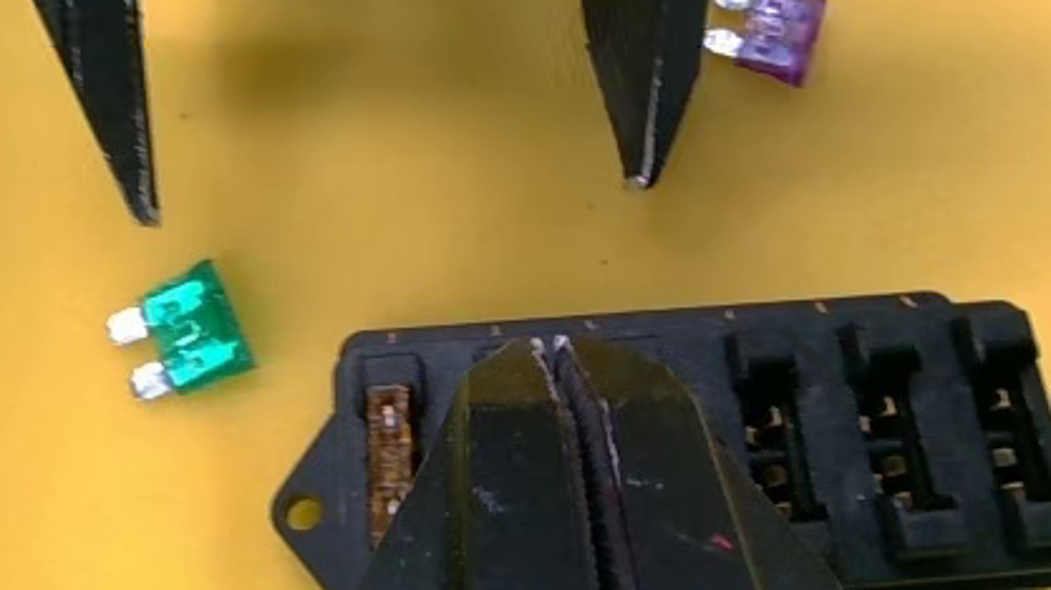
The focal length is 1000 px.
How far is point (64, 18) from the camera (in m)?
0.124
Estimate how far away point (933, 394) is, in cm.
12.3
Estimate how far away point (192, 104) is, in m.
0.164
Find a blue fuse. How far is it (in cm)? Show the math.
Position in the image: (190, 316)
Edge pixels: (157, 289), (198, 387)
Size in pixels = sqrt((198 - 157)**2 + (387 - 289)**2) = 106 px
Actual size ~ 1.6 cm
Distance from the camera = focal length * actual size / size in pixels = 1000 * 1.6 / 106 = 15.1 cm
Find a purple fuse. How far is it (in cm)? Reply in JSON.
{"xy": [777, 39], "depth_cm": 17.1}
